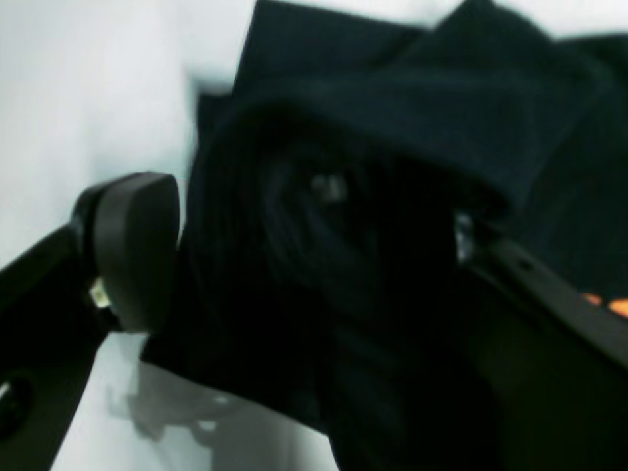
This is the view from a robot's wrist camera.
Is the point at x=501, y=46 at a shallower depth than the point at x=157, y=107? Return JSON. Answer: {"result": true}
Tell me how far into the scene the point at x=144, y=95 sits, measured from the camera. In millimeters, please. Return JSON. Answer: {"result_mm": 193}
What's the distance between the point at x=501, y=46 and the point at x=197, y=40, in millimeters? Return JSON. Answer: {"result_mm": 146}
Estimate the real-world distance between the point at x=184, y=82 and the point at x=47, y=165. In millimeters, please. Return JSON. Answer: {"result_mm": 98}
